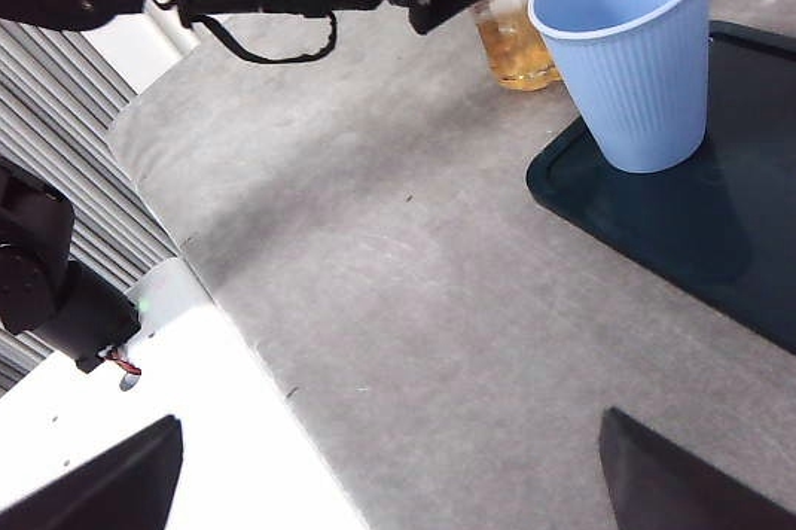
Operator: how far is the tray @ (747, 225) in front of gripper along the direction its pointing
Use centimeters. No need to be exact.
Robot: It's 21 centimeters.
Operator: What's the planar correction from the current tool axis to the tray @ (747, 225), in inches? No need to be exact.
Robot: It's 7 inches to the right and 1 inch down.
